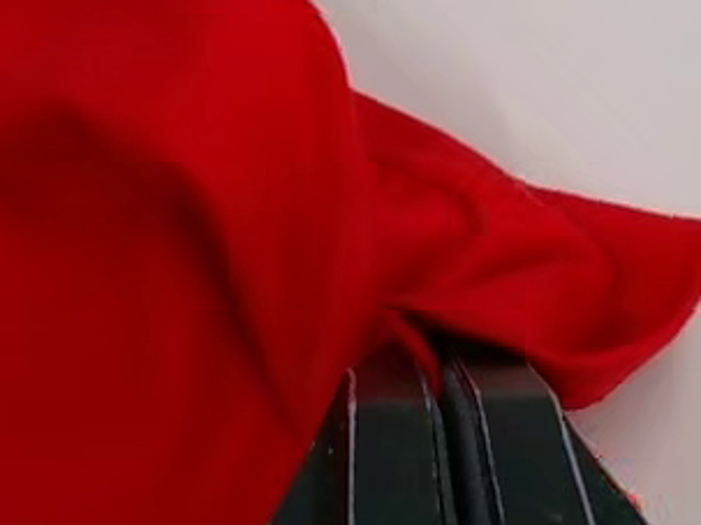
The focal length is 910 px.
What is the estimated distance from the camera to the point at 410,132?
4.49 inches

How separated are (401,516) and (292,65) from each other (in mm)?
69

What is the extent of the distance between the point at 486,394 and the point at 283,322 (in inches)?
1.34

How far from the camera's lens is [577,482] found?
0.216ft

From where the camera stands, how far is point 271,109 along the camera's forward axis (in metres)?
0.11

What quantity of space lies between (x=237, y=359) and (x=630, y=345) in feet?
0.15

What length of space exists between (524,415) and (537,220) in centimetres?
3.6

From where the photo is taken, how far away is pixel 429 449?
0.07 m

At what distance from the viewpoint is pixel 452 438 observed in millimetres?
72

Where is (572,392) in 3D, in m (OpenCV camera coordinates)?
(0.023, 0.014, 0.094)

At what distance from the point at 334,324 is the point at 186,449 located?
0.079ft

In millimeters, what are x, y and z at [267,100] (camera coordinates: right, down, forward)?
(-10, -20, 113)

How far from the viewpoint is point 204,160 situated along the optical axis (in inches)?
4.34

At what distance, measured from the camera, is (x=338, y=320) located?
9.5cm

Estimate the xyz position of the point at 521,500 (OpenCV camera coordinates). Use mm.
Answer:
(12, 17, 64)

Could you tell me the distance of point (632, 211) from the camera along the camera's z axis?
0.11m

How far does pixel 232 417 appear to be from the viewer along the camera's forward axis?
103 millimetres

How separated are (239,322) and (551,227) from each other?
0.04m
